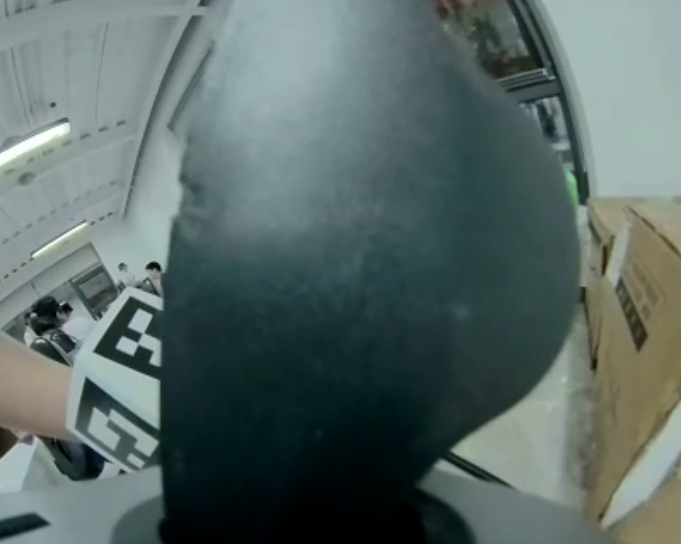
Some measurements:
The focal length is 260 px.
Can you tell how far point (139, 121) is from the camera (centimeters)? About 243.8 cm from the camera.
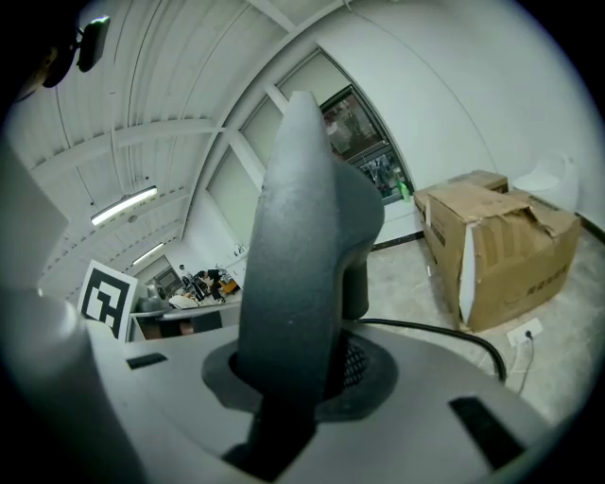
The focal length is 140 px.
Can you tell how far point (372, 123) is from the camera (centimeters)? About 122.0 cm from the camera.
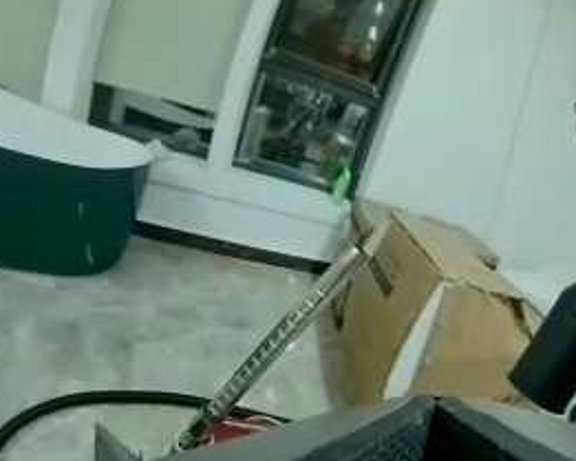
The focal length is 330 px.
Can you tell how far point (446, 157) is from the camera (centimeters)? About 169.4 cm from the camera.
